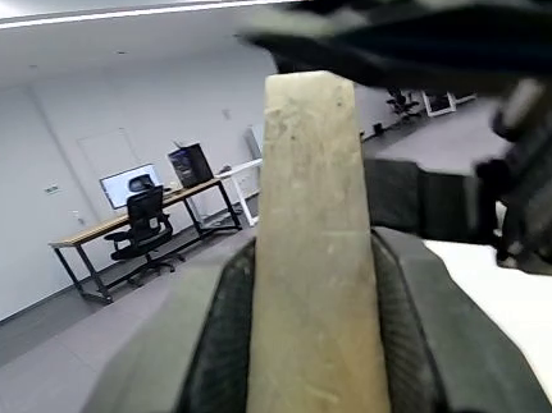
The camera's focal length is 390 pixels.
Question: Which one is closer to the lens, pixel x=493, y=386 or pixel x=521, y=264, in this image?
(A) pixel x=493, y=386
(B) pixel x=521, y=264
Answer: (A) pixel x=493, y=386

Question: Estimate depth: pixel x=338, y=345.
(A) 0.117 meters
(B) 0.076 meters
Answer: (B) 0.076 meters

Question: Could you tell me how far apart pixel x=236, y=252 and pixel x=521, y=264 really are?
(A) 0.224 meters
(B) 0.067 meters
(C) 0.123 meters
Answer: (C) 0.123 meters

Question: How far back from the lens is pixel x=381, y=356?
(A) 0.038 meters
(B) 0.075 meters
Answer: (B) 0.075 meters

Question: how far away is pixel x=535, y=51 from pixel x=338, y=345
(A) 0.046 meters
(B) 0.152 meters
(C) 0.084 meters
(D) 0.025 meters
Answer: (C) 0.084 meters

